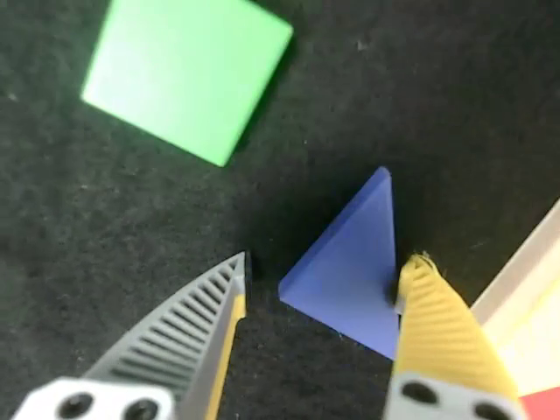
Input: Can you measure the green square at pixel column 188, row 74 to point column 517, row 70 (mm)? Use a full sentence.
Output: Measured in 3D, the distance from the green square at pixel column 188, row 74 to point column 517, row 70 is 75 mm.
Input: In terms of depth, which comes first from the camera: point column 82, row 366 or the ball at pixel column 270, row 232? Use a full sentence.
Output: I don't see any ball in this image.
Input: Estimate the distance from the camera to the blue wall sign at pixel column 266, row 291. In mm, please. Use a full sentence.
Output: I can't tell, because I don't see any blue wall sign.
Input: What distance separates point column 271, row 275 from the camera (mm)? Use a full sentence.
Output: The depth of point column 271, row 275 is 117 mm.
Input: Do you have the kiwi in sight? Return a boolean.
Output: False
